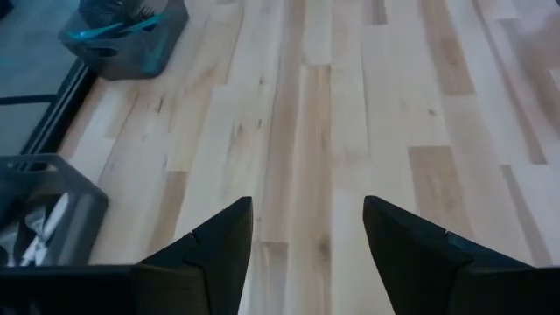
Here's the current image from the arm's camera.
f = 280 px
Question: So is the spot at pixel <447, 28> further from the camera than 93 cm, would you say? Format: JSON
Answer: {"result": false}

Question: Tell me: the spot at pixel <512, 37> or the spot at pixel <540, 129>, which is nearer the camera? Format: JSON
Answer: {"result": "spot at pixel <540, 129>"}

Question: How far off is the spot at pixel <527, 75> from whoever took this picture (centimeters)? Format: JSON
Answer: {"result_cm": 35}

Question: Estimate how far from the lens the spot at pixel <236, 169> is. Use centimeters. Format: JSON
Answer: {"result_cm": 35}

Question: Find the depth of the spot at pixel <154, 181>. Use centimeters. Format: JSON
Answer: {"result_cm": 36}

